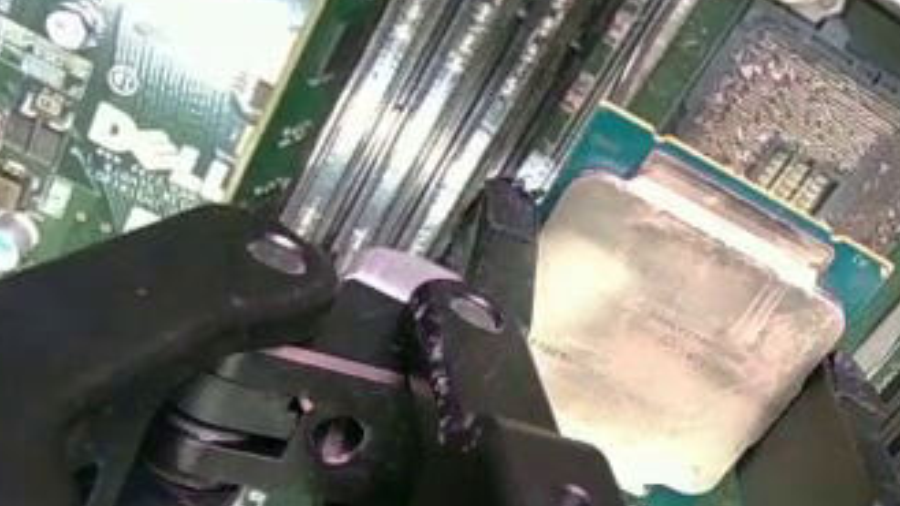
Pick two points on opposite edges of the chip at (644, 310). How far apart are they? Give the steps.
Physical span ≈ 4.1 cm
Edge pixels: (537, 248), (792, 396)
Span in the image = sqrt((792 - 537)^2 + (396 - 248)^2) = 295 px
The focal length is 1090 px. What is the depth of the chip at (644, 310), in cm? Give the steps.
Depth = focal length * physical span / span in the image = 1090 * 4.1 / 295 = 15.1 cm
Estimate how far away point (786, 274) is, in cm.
14.1
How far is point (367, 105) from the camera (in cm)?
18.7
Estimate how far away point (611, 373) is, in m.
0.15
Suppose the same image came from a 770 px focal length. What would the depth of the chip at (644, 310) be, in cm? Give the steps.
Depth = focal length * physical span / span in the image = 770 * 4.1 / 295 = 10.7 cm
